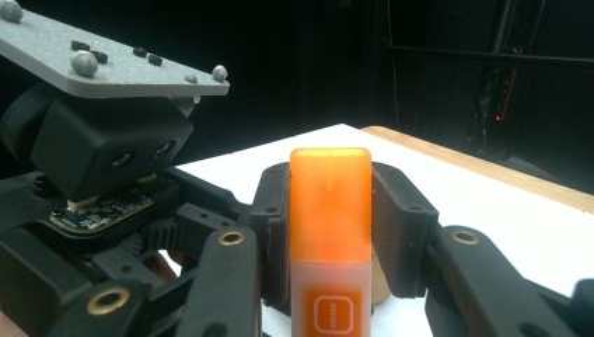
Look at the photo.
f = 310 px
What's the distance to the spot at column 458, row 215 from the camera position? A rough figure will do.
~0.34m.
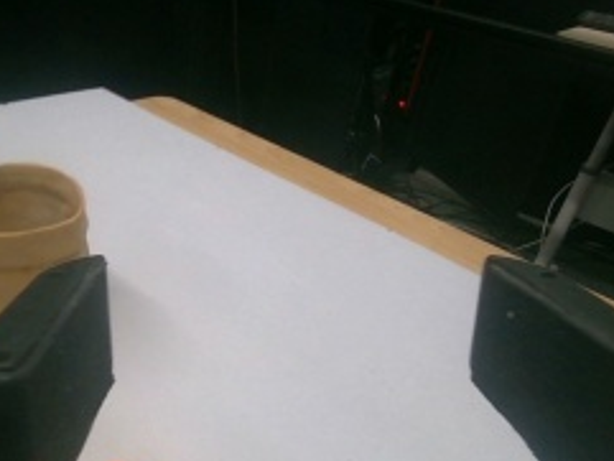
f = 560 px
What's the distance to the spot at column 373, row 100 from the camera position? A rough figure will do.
~2.03m.
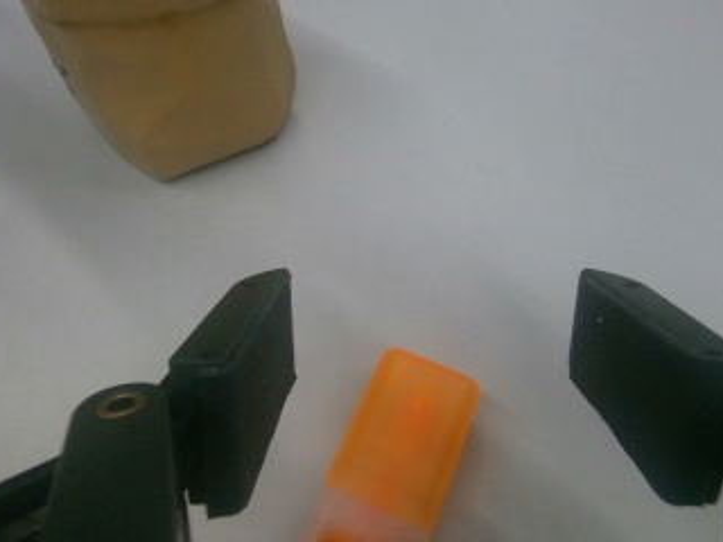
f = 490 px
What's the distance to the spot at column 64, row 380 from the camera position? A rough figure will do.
~0.14m.
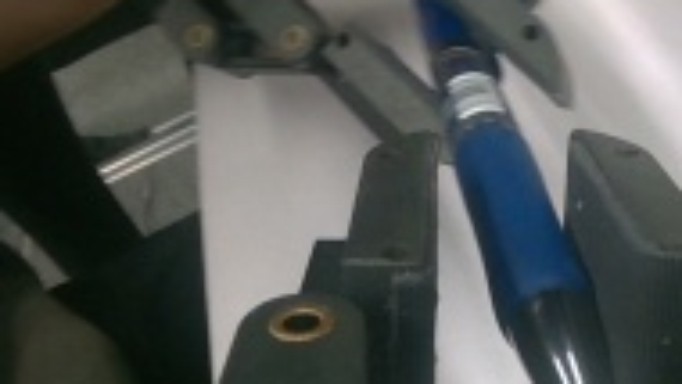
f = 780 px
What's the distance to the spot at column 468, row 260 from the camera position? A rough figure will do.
~0.21m.
